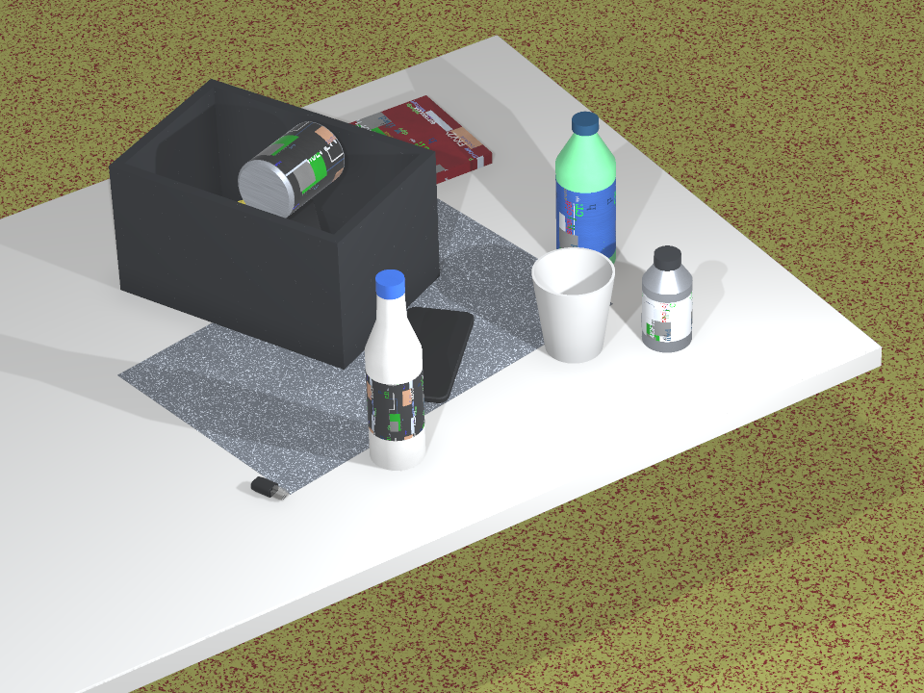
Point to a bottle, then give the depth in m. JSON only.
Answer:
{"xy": [394, 380], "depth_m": 4.072}

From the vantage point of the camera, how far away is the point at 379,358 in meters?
4.062

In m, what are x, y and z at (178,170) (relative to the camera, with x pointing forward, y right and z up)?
(4.421, -0.320, 0.198)

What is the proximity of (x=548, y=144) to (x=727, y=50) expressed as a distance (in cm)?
147.9

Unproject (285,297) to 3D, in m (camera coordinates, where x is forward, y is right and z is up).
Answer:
(4.274, -0.193, 0.053)

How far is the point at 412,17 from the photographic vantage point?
615.2 cm

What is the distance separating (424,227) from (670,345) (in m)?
0.306

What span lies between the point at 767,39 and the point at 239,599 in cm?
232.4

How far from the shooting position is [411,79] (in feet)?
15.566

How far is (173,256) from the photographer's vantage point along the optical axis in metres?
4.336

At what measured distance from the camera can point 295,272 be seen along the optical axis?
424.3 cm

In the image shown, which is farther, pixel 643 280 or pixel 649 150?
pixel 649 150

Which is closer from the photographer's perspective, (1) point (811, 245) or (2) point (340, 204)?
(2) point (340, 204)

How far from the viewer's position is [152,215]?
4.317 meters

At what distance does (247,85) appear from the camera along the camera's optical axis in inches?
236.64

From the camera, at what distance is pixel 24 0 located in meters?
6.222

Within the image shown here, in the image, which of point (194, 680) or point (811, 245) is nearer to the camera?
point (194, 680)

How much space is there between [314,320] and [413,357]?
23.4 cm
